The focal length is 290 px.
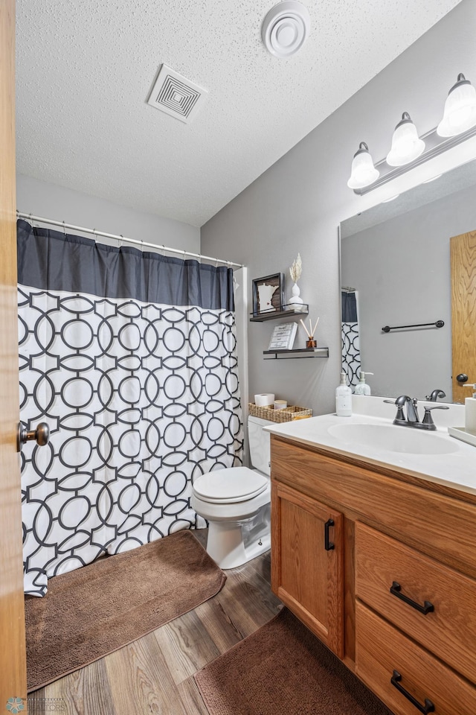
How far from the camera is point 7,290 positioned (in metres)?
0.58

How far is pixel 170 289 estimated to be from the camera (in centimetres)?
193

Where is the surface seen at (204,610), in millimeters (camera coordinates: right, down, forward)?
(-150, 1122, 1286)

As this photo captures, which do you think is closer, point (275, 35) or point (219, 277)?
point (275, 35)

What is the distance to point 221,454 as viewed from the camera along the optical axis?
6.84 ft

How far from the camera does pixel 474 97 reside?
39.3 inches

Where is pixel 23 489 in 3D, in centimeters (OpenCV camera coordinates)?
(-107, 66, 145)

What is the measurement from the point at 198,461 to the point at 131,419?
22.2 inches

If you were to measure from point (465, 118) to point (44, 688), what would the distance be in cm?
245

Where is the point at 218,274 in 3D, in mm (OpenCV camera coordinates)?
(-146, -615, 2146)

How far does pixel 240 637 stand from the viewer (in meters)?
1.16

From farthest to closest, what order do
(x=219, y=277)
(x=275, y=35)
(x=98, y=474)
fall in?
(x=219, y=277)
(x=98, y=474)
(x=275, y=35)

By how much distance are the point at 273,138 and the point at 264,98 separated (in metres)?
0.28

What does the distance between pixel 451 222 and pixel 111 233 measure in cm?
230

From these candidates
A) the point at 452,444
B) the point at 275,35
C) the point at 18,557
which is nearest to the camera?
the point at 18,557

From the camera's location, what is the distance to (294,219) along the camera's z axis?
1810 mm

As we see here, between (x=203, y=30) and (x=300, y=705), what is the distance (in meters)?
2.46

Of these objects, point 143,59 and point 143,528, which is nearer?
point 143,59

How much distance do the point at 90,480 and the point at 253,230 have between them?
1946mm

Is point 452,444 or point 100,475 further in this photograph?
point 100,475

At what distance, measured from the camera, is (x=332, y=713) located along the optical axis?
35.4 inches

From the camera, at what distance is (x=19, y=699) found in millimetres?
581

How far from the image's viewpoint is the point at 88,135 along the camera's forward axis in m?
1.68
